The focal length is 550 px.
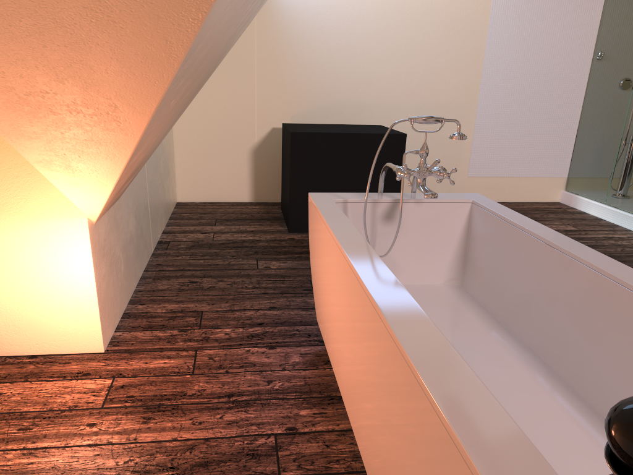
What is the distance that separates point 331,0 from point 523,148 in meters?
2.33

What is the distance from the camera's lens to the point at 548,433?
4.67 ft

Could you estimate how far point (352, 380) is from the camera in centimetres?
160

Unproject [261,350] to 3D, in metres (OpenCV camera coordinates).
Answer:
(-0.24, 0.40, 2.41)

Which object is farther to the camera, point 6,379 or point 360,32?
point 360,32

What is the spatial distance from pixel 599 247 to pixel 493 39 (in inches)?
86.7

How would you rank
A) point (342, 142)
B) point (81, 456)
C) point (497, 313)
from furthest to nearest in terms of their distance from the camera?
point (342, 142)
point (497, 313)
point (81, 456)

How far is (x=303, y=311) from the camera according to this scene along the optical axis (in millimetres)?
2829

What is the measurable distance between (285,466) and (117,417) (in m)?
0.64

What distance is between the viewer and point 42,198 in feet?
6.81

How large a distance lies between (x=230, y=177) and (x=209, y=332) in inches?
111

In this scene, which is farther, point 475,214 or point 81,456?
point 475,214

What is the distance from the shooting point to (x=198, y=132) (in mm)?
4964

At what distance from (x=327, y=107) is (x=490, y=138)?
1.64 m

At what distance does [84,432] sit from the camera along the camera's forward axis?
1.84m

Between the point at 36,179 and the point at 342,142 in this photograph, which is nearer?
the point at 36,179

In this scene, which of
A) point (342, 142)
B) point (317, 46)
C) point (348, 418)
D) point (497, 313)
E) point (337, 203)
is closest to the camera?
point (348, 418)

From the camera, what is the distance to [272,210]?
16.2 feet

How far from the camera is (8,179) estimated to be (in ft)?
6.67

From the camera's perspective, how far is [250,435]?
1.86 m

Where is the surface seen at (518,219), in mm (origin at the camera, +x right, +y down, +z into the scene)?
(766, -150, 2073)

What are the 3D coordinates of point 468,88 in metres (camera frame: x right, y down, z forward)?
(1.43, -1.61, 5.16)

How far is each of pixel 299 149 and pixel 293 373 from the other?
2.19 m
